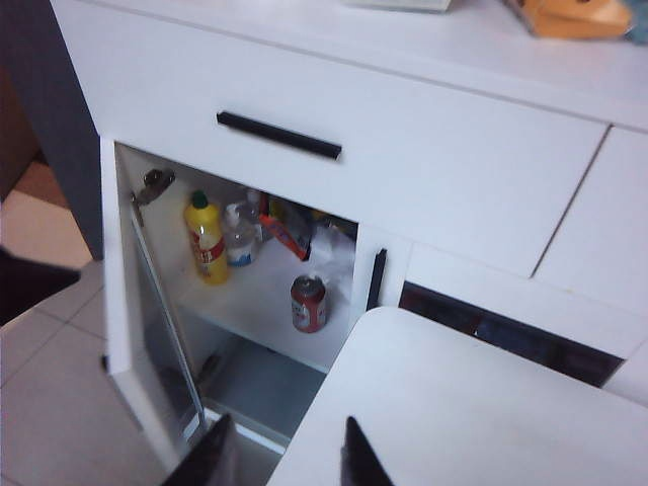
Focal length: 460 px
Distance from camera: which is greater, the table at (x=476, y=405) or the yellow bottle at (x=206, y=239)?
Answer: yellow bottle
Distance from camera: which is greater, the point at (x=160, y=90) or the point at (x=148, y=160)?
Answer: point at (x=148, y=160)
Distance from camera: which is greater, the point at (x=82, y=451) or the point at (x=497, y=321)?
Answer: point at (x=82, y=451)
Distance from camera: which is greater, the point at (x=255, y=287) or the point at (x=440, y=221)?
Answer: point at (x=255, y=287)
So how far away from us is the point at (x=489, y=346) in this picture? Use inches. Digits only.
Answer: 22.7
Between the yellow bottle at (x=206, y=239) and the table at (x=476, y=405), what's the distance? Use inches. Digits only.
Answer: 23.5
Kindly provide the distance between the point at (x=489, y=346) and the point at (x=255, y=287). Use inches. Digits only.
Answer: 22.6
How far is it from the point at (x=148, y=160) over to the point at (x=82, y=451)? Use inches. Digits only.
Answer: 36.6
